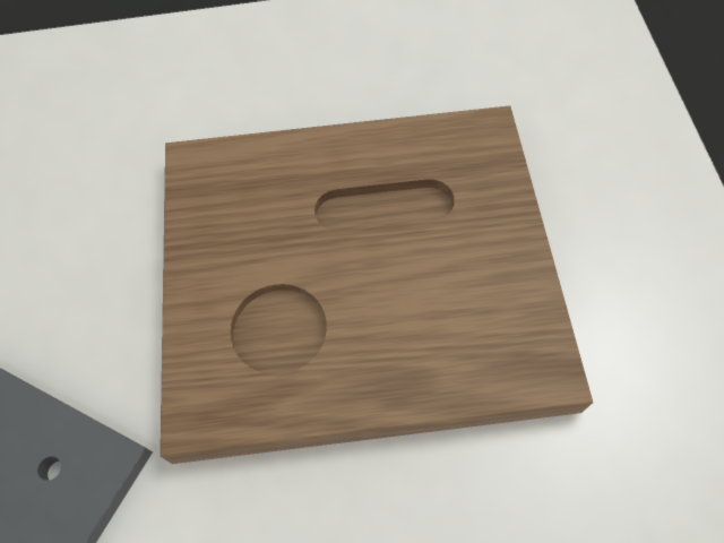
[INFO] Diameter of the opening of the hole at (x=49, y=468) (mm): 10
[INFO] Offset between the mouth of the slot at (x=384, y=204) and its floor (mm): 8
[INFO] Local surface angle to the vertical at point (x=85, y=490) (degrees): 90
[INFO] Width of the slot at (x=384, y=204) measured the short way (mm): 24
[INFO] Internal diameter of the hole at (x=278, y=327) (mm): 44
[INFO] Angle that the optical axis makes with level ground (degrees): 64
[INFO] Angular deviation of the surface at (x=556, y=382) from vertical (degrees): 90
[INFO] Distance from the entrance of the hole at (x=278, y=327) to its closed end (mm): 7
